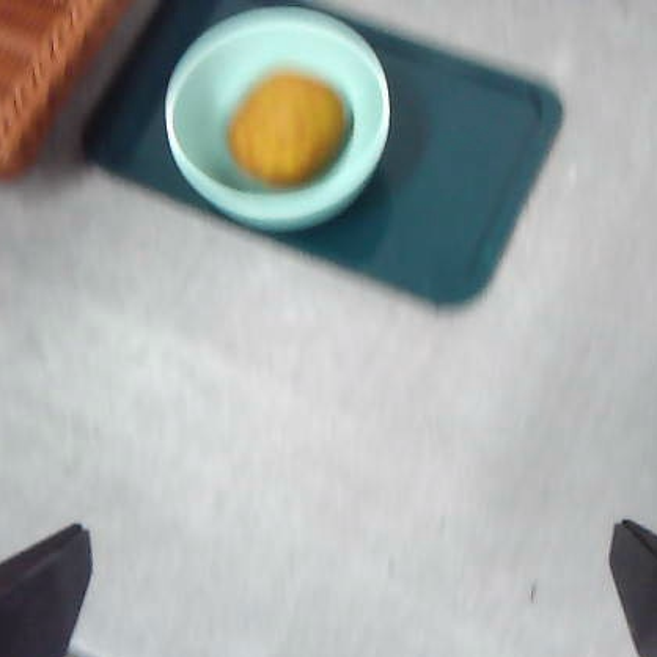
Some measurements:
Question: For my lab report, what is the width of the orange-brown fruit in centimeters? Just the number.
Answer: 5.8

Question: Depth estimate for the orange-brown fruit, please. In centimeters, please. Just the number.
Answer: 38.7

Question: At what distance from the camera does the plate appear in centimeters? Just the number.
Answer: 42.9

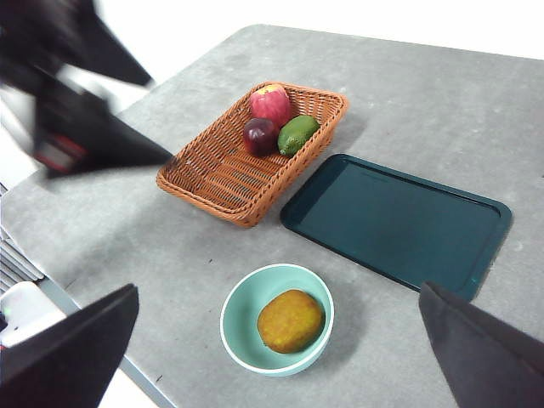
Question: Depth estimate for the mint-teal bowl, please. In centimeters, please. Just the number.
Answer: 44.3

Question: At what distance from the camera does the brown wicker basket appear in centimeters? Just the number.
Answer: 62.8

